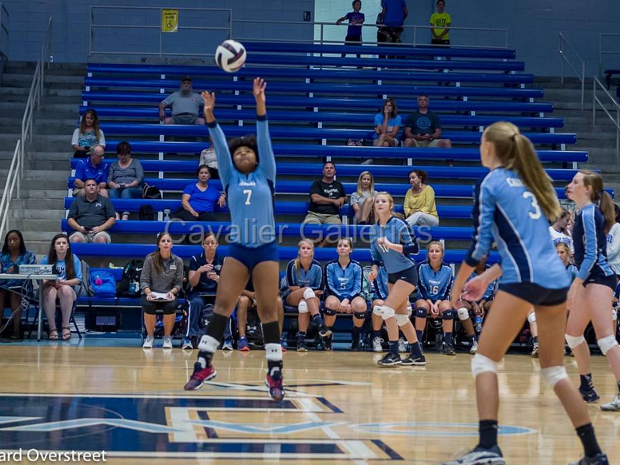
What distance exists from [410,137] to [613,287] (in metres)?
8.60

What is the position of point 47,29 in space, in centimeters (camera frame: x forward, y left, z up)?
(1664, 547, 422)

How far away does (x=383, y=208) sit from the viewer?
8160mm

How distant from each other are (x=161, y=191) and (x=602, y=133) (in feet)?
29.1

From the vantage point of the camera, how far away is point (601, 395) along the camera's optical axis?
7060 millimetres

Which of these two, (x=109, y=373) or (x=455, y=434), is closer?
(x=455, y=434)

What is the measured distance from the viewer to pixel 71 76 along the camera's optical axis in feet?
54.1

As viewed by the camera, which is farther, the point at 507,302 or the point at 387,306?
the point at 387,306

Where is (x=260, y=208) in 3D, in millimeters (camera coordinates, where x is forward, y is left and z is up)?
(5675, 347, 171)

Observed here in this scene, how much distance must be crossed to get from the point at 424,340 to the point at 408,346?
259mm

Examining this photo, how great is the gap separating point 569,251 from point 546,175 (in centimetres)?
633

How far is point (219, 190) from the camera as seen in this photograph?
42.1 ft

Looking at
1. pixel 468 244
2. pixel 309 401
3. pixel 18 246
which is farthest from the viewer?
pixel 468 244

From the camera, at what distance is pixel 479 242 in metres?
4.16

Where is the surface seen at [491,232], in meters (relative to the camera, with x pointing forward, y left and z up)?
(4.16, -0.94, 0.00)

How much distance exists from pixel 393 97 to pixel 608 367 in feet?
26.4

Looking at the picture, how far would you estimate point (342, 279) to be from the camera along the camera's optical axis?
10.7 m

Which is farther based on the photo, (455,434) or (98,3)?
(98,3)

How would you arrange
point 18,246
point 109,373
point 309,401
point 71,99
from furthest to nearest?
1. point 71,99
2. point 18,246
3. point 109,373
4. point 309,401

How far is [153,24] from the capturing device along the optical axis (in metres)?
17.1

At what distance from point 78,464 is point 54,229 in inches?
372

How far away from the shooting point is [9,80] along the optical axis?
52.9ft

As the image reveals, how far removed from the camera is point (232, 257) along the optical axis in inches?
222
